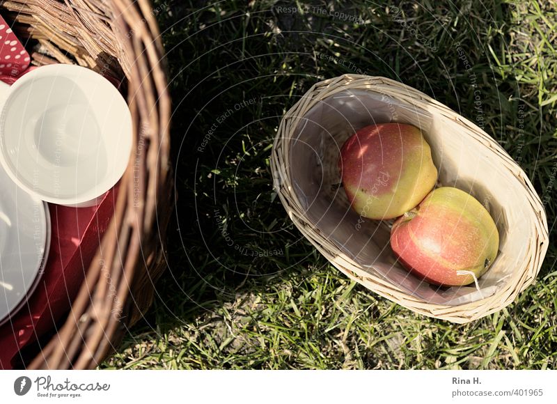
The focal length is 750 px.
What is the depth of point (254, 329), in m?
0.584
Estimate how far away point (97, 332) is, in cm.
48.0
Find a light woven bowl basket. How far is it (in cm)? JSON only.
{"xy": [371, 237], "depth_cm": 55.8}
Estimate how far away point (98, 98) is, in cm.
53.9
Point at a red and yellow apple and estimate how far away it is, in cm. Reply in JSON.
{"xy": [446, 238], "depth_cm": 51.9}
